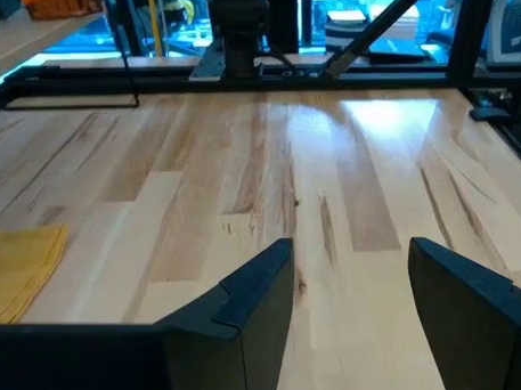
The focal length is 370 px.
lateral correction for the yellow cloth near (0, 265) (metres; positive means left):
0.274
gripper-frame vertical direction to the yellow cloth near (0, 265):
down
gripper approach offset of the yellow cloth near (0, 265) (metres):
0.173
